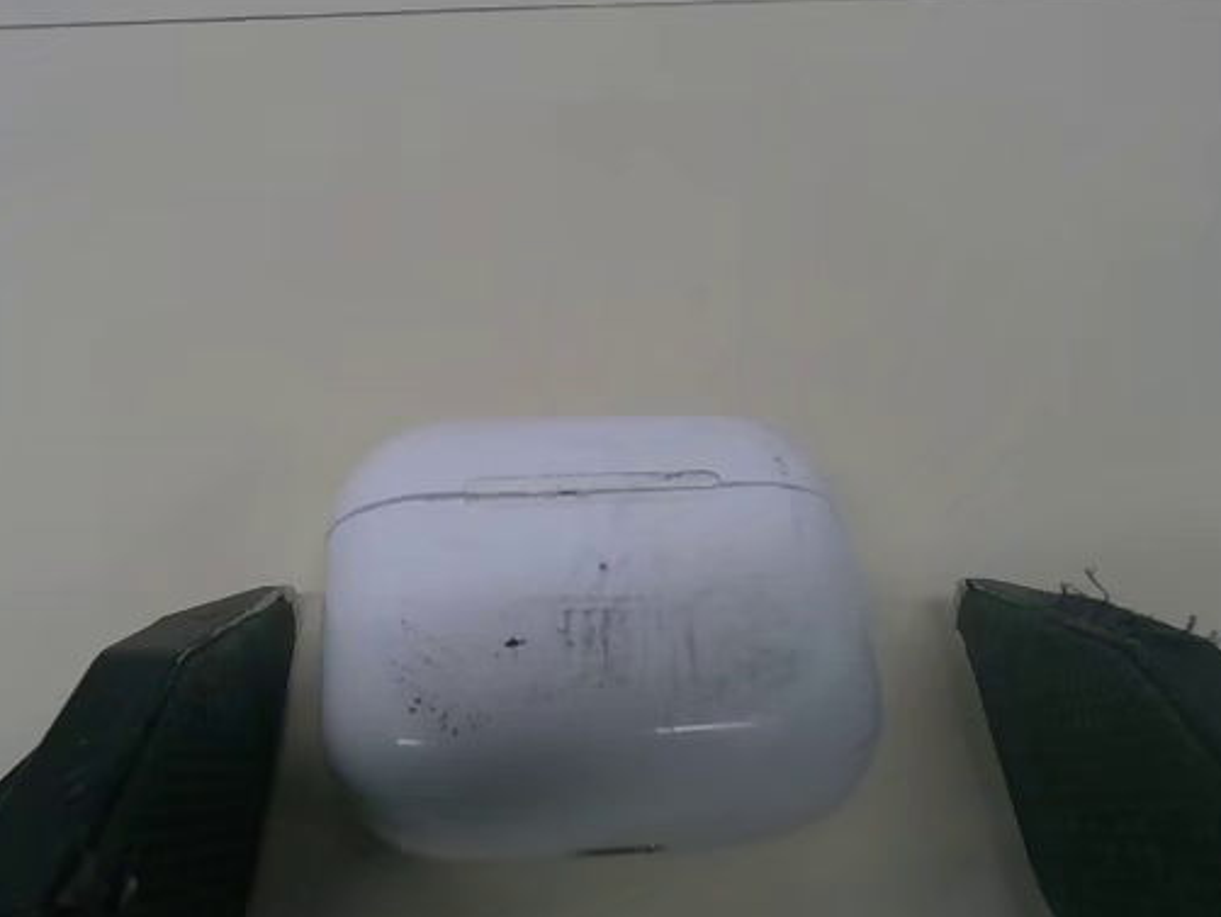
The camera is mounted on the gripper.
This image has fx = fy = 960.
<question>How wide do my fingers need to spread to hold the white earbud case?</question>
<answer>About 2 inches</answer>
<question>What's the z-distance of the white earbud case from the camera?</question>
<answer>About 3 inches</answer>
